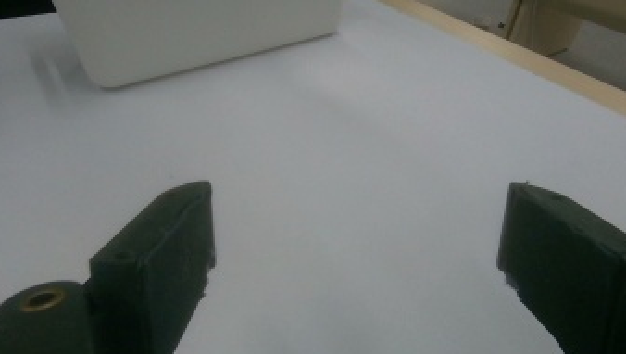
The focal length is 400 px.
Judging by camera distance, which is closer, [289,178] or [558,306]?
[558,306]

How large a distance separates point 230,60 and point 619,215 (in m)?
0.346

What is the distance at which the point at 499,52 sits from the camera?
1.586ft

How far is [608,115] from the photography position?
350 mm

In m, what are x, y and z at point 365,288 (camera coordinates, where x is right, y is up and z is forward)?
(0.029, -0.060, 0.216)

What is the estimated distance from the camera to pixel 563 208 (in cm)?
8.3

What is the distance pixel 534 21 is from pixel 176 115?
182.2 cm

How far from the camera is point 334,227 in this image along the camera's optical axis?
24.7cm

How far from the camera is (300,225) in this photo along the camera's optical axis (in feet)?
0.812

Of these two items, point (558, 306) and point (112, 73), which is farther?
point (112, 73)

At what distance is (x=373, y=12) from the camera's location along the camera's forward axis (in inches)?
19.95

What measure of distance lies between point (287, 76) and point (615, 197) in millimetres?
278

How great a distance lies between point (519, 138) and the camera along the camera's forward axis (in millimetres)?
322

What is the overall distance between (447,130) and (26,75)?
374mm

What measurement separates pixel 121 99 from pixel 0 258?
0.163 m

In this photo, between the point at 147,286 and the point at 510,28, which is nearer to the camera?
the point at 147,286

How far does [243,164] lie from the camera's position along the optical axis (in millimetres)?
287

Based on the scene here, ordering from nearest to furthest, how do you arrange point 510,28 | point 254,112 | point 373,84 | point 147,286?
point 147,286, point 254,112, point 373,84, point 510,28

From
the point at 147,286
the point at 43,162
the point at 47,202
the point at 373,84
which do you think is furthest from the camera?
the point at 373,84

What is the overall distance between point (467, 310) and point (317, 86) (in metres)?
0.235

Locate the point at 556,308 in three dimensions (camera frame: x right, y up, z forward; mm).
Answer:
(50, -27, 81)

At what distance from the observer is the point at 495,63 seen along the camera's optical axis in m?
0.416

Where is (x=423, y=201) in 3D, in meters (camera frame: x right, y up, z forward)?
(0.073, -0.016, 0.266)
